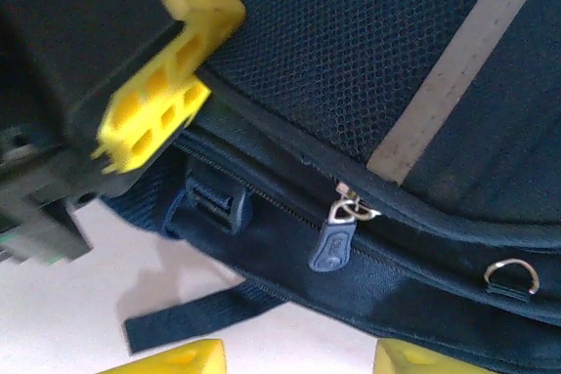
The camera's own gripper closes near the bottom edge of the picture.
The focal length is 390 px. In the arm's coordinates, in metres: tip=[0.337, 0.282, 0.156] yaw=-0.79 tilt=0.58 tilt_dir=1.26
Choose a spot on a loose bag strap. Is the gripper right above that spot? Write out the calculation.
Loose bag strap: at (194, 315)
Going straight down, the gripper lands at: (366, 289)
Offset right in the picture ≈ -0.112 m
Offset up in the picture ≈ -0.022 m
Picture right, in the arm's axes = (cos(yaw), sin(yaw)) = (cos(-0.79), sin(-0.79)) = (0.704, -0.710)
Picture up, in the arm's axes = (-sin(yaw), cos(yaw)) = (0.710, 0.704)
Move = offset right × picture right + offset up × picture up = -0.112 × (0.704, -0.710) + (-0.022) × (0.710, 0.704) = (-0.094, 0.064) m
New position = tip + move = (0.337, 0.282) + (-0.094, 0.064) = (0.243, 0.346) m
Distance to move = √((-0.094)² + 0.064²) = 0.114 m
Lined up (within 0.02 m)? 0.114 ≥ 0.02, so no
